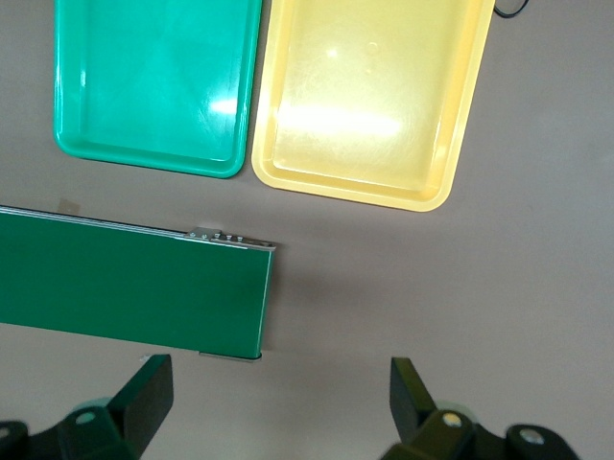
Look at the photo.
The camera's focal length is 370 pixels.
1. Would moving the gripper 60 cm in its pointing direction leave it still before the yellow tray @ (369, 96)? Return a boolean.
false
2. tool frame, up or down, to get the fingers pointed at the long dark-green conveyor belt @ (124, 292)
down
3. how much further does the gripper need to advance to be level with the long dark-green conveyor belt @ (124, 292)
31.0 cm
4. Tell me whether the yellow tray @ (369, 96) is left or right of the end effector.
right
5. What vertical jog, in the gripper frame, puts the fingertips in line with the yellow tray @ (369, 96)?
20.0 cm up
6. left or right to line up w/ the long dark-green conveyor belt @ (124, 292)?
left
